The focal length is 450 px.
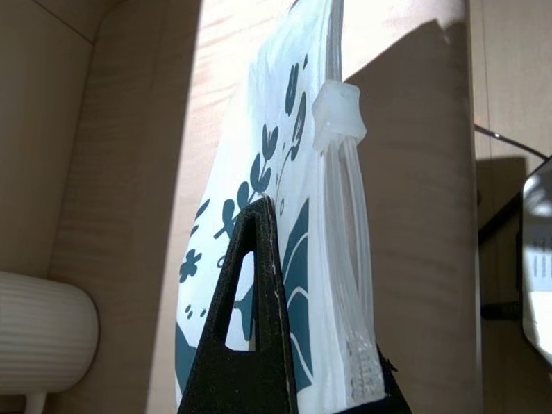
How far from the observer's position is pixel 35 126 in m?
0.417

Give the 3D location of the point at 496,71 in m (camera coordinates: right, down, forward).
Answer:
(0.482, -0.299, 1.053)

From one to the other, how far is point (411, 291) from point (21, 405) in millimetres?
332

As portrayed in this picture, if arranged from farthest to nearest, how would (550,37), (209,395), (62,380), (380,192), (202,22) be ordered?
1. (550,37)
2. (202,22)
3. (62,380)
4. (380,192)
5. (209,395)

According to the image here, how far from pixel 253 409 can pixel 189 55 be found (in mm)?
385

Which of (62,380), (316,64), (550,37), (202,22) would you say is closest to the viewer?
(316,64)

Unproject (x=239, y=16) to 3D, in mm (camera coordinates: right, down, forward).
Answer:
(-32, -163, 392)

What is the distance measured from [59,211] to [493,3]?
3.530ft

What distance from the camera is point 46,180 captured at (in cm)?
42.4

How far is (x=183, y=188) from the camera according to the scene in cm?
36.5

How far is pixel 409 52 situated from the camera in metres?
0.308

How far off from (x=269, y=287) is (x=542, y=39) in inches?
45.34

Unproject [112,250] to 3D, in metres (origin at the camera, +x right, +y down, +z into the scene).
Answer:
(-0.144, 0.038, 0.384)

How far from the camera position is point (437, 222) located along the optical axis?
275mm

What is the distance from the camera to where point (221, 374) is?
0.075 meters

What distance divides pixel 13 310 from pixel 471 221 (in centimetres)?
31.2

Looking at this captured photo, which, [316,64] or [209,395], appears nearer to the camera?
[209,395]

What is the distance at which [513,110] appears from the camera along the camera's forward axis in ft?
3.342

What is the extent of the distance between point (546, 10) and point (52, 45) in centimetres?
103.2

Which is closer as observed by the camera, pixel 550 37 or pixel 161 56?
pixel 161 56

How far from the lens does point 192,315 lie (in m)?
0.132

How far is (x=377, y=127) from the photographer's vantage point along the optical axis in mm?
301

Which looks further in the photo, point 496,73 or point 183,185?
point 496,73
